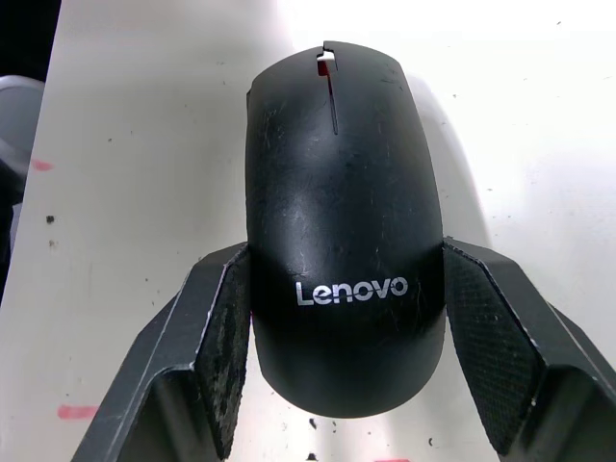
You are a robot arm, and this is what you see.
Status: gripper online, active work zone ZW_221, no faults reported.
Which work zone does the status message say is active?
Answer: ZW_221
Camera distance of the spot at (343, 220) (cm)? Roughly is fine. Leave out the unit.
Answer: 9
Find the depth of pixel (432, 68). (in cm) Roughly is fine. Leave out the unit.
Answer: 16
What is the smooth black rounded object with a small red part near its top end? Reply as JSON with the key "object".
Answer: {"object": "computer mouse"}
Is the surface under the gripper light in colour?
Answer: Yes, the surface is whitish.
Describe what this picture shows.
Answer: A black Lenovo computer mouse sits between the two dark fingers of a gripper, above a white surface with dark specks and a few pinkish-red marks.
